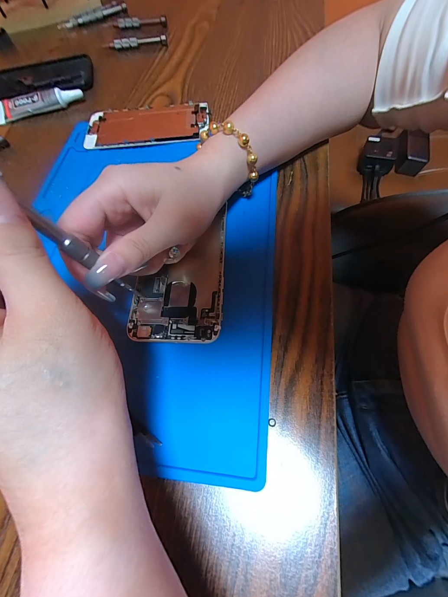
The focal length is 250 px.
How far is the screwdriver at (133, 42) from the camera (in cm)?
35.2
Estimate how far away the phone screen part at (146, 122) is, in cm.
27.4
